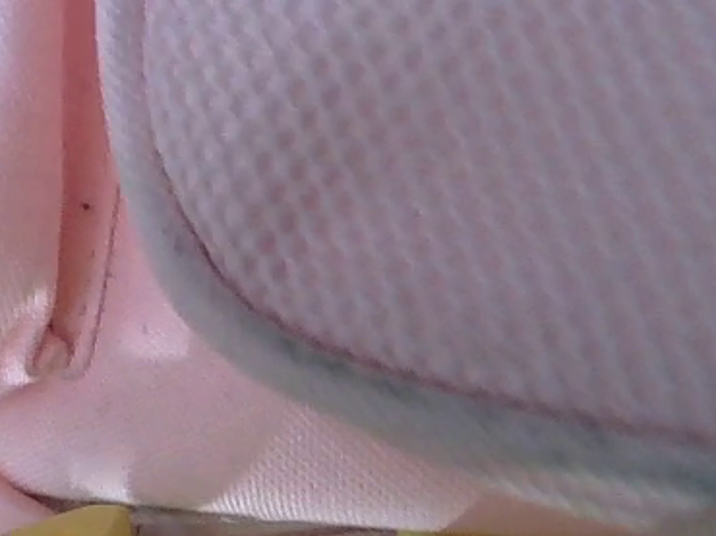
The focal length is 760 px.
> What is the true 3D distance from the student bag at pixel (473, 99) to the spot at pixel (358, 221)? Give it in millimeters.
14 millimetres
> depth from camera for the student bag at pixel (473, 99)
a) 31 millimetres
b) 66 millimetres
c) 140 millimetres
b)
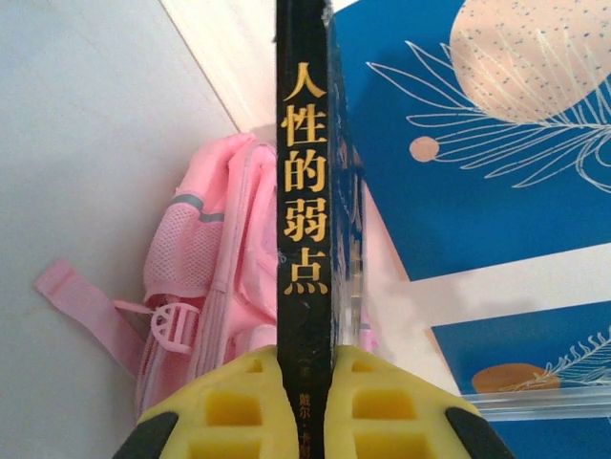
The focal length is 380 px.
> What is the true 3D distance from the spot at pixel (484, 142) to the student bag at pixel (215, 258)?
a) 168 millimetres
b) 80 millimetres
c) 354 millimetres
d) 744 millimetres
c)
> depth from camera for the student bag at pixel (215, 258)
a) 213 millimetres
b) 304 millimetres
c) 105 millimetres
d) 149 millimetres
b)
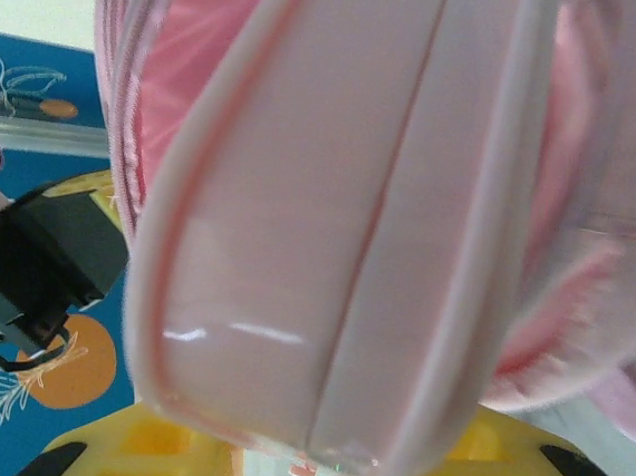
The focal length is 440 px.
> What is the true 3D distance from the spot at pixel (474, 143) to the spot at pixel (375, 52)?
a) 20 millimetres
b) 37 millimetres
a)
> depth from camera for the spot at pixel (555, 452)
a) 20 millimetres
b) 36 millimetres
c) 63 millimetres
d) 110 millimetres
c)
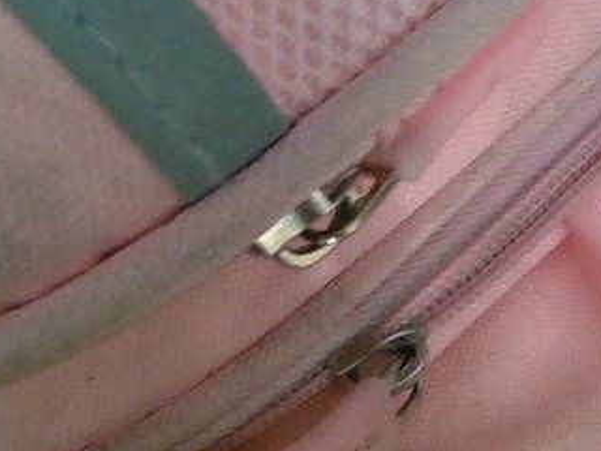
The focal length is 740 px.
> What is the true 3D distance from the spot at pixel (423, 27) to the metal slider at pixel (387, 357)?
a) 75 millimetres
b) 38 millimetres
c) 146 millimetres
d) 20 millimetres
b)
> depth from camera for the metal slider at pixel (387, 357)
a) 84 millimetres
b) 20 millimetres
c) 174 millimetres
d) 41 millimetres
a)
